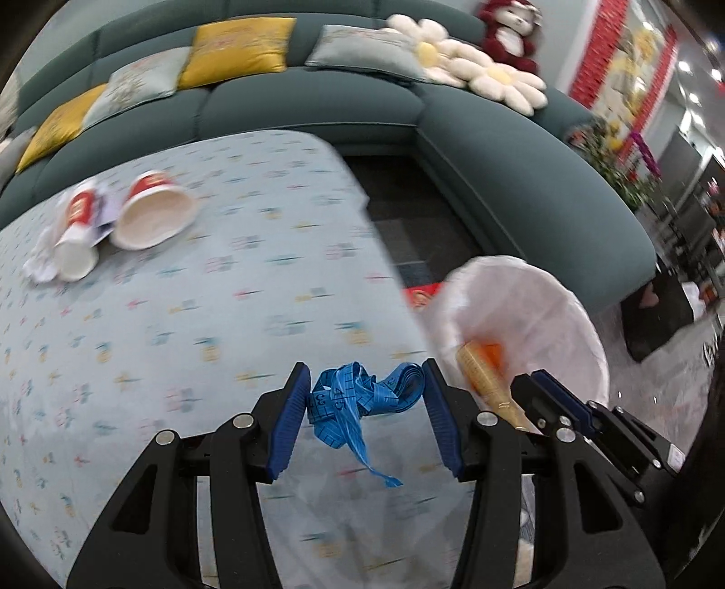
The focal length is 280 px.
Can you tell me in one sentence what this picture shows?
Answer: A black gripper holds a crumpled blue tape above a patterned table, with paper cups on the table, a lined bin beside it and a curved sofa with cushions behind.
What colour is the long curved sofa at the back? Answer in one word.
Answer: Green
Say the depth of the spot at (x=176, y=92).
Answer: In this image, the depth of the spot at (x=176, y=92) is roughly 60.8cm.
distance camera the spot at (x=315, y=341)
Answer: Along the camera's viewing axis, the spot at (x=315, y=341) is 17.5cm out.
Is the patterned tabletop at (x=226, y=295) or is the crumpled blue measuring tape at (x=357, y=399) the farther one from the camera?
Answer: Seen from the camera, of the patterned tabletop at (x=226, y=295) and the crumpled blue measuring tape at (x=357, y=399) the further one is the patterned tabletop.
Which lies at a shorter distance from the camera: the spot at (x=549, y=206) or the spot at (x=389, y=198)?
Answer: Comparing the spot at (x=549, y=206) with the spot at (x=389, y=198), the nearer to the camera is the spot at (x=549, y=206).
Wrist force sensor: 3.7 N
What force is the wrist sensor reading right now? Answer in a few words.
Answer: 3.7 N
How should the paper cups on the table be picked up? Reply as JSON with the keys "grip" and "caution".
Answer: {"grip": "close gently around the sides", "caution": "squeezing too hard could crush the thin walls"}
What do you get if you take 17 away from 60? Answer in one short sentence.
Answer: Taking 17 away from 60 leaves 43.
